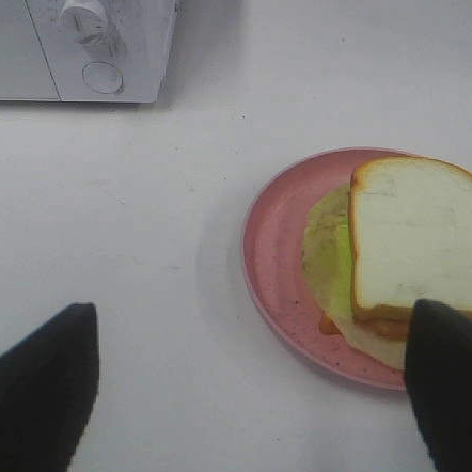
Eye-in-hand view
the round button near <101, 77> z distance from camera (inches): 19.4
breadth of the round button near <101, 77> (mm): 35
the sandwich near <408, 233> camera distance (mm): 375
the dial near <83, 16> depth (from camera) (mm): 426
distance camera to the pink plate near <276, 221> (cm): 43.7
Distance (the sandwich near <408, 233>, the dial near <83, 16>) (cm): 30.1
